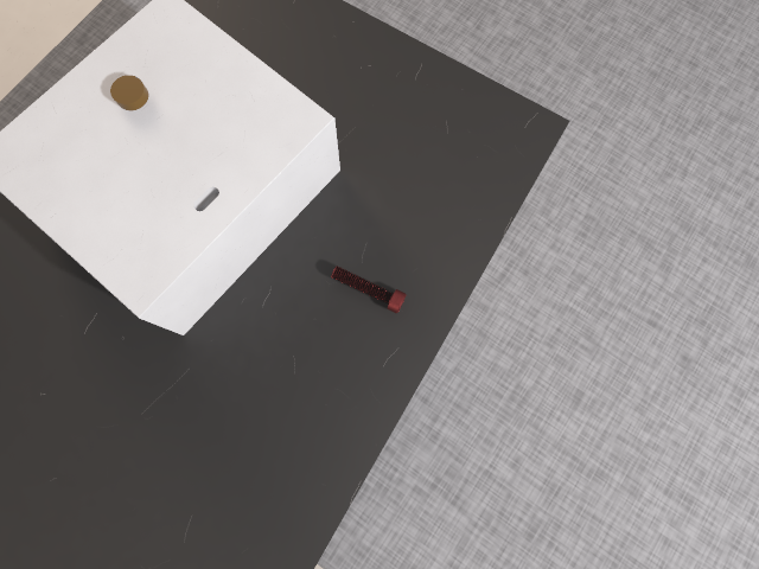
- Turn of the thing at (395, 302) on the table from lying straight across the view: 26 deg
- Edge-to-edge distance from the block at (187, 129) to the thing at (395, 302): 1.9 in
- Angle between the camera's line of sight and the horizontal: 76 deg
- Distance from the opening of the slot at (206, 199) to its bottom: 0.4 in
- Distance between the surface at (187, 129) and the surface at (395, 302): 6.7 in
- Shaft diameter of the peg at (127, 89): 0.8 in
